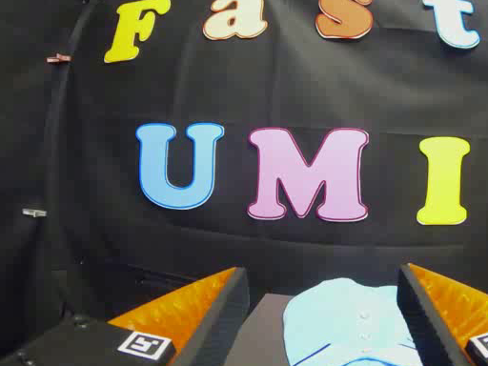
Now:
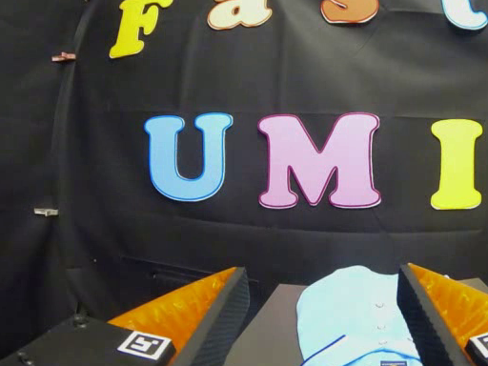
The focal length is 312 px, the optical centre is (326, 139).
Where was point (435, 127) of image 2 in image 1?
[423, 144]
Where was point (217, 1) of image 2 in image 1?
[214, 11]
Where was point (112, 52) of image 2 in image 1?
[107, 57]
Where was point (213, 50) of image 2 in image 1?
[208, 60]
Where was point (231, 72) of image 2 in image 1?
[224, 83]
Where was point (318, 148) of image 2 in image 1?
[308, 161]
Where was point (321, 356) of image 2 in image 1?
[307, 363]
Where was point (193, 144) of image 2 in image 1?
[184, 153]
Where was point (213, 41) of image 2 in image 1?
[207, 50]
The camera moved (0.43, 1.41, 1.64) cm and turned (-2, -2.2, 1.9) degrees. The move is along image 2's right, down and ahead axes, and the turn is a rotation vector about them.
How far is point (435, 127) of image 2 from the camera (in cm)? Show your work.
Same point in image 1: (423, 144)
Lens distortion: small
With the camera's turn undone = (423, 144) rotated by (2, 2.2, -1.9) degrees = (436, 130)
Parallax in y = 130 - 127 = 3 px, too small to triangulate
Depth by eye: about 89.0 cm
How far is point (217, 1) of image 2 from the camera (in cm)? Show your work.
Same point in image 1: (214, 11)
Lens distortion: too large to triangulate
Depth by eye: about 100.1 cm
